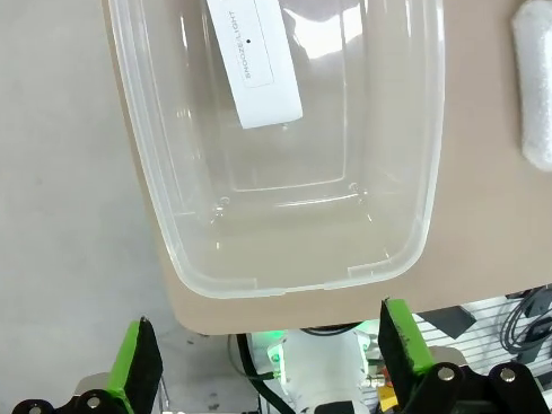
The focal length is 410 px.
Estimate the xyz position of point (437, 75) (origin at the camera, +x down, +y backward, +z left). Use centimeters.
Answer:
(-9.0, -25.6, -11.2)

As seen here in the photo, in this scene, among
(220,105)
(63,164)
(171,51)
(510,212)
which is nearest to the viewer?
(171,51)

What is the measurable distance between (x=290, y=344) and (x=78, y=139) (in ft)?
3.32

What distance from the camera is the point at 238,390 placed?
1.88m

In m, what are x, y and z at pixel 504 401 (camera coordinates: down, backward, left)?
(0.049, -0.084, -0.059)

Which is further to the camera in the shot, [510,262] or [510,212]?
[510,262]

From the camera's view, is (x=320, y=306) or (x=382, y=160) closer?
(x=382, y=160)

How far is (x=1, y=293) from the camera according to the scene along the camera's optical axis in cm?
154.9

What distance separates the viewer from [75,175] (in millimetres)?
1308

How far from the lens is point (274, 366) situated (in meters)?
0.70

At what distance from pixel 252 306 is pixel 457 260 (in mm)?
261

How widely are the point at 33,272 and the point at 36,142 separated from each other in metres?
0.60

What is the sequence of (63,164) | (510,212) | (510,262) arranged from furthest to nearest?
(63,164) > (510,262) > (510,212)

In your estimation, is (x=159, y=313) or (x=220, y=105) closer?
(x=220, y=105)

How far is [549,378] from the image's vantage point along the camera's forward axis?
37.35 inches

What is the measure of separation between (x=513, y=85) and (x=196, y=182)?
0.34 metres

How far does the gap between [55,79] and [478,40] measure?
1.23 m

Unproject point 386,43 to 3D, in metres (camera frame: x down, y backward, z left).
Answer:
(-0.146, -0.340, -0.102)

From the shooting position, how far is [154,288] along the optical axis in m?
1.56

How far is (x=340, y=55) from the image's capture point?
0.34 metres

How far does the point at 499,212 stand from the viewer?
444 millimetres

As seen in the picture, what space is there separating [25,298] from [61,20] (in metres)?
1.22

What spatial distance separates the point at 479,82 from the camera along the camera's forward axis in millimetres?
363
